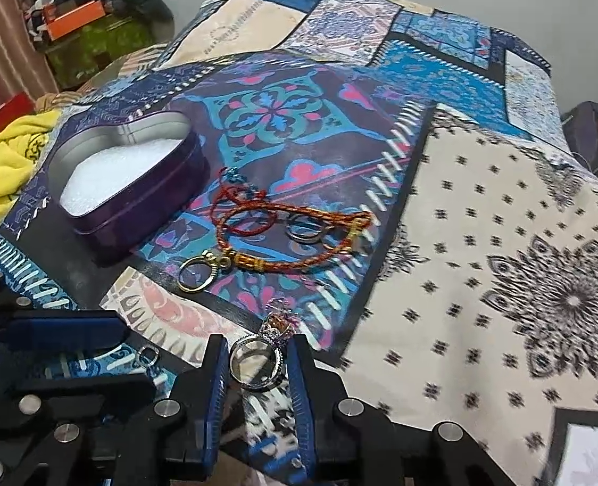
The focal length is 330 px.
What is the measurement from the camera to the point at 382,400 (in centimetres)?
11.7

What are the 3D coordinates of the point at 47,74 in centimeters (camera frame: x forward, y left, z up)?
(123.6, 132.6, 97.6)

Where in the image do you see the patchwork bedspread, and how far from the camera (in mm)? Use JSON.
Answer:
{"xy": [501, 243], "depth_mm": 164}

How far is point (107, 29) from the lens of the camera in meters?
1.142

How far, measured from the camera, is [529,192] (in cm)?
17.8

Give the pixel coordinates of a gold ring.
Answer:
(196,272)

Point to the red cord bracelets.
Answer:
(290,231)

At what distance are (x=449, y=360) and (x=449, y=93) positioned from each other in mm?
432

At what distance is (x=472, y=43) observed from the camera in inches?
19.16

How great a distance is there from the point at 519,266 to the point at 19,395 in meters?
0.228

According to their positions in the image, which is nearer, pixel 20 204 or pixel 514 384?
pixel 514 384

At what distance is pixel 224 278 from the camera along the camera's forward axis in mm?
152

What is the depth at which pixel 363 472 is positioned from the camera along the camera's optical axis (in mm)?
56

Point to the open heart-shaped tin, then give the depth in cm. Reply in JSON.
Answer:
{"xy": [135, 174], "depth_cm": 15.9}

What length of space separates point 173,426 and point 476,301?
0.132 m

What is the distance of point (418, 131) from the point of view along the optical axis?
0.202 metres

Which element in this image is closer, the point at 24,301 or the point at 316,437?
the point at 316,437

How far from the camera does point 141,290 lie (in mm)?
145

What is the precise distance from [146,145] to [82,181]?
0.048m

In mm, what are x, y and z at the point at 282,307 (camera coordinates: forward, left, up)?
(143, 7, -28)

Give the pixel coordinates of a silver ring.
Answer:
[255,364]

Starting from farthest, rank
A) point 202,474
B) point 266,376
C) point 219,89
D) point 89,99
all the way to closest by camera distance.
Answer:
1. point 89,99
2. point 219,89
3. point 266,376
4. point 202,474
